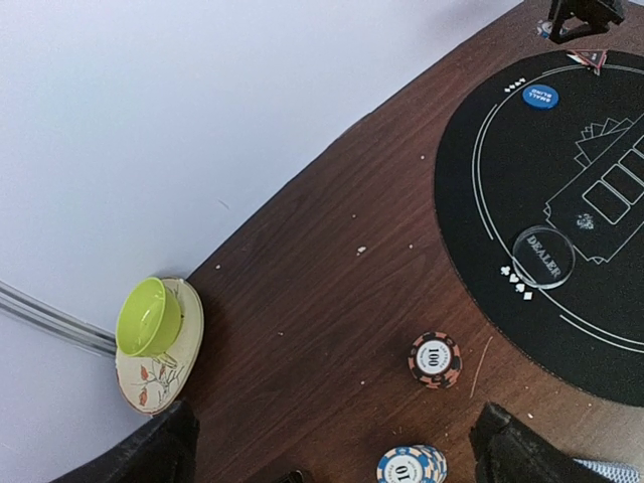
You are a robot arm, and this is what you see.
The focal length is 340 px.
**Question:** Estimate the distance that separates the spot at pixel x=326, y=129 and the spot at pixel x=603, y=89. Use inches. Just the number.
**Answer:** 15.7

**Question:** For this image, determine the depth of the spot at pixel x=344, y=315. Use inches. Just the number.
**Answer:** 13.3

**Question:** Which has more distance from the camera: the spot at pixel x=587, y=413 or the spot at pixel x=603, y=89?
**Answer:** spot at pixel x=603, y=89

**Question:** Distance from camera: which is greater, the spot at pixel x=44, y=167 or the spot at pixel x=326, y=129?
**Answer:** spot at pixel x=326, y=129

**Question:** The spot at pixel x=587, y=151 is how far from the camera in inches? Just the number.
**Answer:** 11.5

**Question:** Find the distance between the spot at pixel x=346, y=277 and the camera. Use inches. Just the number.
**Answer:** 14.1

